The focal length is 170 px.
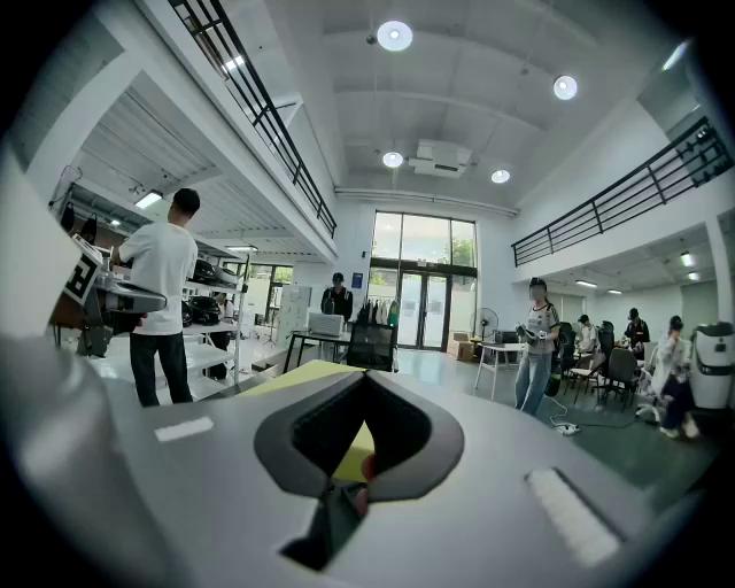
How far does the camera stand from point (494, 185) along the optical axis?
457.5 cm

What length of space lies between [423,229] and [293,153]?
13.796 ft

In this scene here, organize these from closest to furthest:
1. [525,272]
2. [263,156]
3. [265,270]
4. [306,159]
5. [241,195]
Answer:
[263,156] → [241,195] → [306,159] → [525,272] → [265,270]

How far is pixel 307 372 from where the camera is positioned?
35.35 inches

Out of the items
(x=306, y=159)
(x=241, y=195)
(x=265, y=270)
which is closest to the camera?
(x=241, y=195)

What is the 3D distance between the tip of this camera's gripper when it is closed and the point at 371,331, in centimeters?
182.6

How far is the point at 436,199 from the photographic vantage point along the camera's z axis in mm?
4845

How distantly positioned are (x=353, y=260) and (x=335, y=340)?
3.443m

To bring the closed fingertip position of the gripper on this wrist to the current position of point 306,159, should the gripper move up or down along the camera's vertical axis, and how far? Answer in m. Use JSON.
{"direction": "up", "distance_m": 2.802}

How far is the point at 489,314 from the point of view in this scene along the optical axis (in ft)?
13.199

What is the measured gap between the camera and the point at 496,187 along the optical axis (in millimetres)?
4635

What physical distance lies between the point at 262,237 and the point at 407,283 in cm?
400.3

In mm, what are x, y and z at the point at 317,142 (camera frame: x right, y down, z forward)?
(-1212, -3432, 3379)

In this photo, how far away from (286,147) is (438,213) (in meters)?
4.690

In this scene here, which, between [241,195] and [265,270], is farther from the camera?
[265,270]

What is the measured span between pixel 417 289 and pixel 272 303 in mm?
4608

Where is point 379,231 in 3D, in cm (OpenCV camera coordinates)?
(35.3, -175.9, 538.2)

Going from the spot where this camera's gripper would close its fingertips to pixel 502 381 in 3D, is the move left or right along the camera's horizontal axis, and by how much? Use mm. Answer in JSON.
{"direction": "right", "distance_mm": 2450}

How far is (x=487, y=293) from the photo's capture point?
15.399ft

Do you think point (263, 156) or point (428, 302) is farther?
point (428, 302)

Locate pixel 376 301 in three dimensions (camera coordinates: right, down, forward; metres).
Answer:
(0.216, 0.412, 4.870)

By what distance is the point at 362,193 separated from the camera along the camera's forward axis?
500.0cm

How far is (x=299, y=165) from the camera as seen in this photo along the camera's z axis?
2.640m

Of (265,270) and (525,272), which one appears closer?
(525,272)

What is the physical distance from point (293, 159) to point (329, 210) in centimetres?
186.3

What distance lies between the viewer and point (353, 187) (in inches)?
206.32

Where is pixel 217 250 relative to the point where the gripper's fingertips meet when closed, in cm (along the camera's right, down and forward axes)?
(-162.4, -44.1, 141.7)
